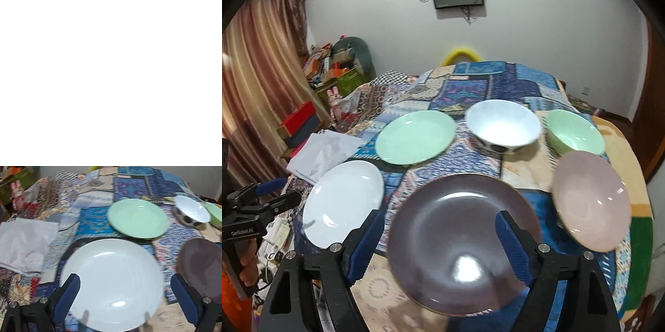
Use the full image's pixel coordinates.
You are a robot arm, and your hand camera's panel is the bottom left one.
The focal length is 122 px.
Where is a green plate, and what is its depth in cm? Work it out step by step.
Position in the image: (138, 219)
Edges: (106, 213), (169, 224)
Size in pixels = sqrt((169 - 106)^2 + (224 - 213)^2) = 64 px
Real size: about 18.6 cm
Distance from the camera = focal length * real size / size in pixels = 122 * 18.6 / 64 = 35.5 cm
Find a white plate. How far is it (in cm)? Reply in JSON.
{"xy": [113, 284], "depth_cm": 22.2}
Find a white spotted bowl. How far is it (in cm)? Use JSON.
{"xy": [192, 213], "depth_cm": 40.5}
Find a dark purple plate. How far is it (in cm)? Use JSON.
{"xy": [207, 270], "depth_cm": 24.8}
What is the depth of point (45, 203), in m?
0.665
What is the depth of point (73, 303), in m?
0.177
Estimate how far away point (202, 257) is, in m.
0.270
